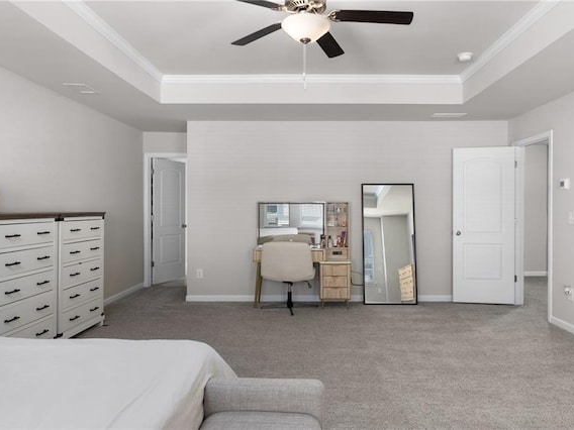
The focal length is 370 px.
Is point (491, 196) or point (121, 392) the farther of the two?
point (491, 196)

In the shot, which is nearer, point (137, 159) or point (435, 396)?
point (435, 396)

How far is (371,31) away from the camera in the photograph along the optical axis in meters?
3.10

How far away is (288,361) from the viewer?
300 centimetres

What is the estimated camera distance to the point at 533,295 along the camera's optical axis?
5338mm

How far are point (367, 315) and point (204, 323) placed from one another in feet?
6.18

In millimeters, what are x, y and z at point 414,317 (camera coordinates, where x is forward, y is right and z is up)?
(4281, 1486, -1193)

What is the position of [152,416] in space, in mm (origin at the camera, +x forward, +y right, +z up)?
(1106, -404, -604)

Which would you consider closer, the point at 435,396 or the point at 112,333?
the point at 435,396

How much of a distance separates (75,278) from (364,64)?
11.5ft

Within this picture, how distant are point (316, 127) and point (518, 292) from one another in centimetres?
344

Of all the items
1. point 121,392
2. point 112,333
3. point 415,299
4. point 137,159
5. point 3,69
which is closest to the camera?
point 121,392

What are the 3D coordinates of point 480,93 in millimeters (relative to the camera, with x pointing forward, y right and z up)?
(3801, 1998, 1257)

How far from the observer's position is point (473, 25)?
2.98 meters

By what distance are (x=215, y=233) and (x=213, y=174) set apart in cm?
82

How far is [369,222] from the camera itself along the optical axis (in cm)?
501

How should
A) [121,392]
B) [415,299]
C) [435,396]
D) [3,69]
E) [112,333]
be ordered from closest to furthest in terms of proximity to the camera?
[121,392]
[435,396]
[3,69]
[112,333]
[415,299]

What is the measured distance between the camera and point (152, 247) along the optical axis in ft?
19.6

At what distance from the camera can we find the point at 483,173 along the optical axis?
490cm

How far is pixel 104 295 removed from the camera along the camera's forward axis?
15.8 feet

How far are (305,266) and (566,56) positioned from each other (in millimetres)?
3092

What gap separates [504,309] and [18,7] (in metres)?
5.50

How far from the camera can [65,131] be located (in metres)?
4.01
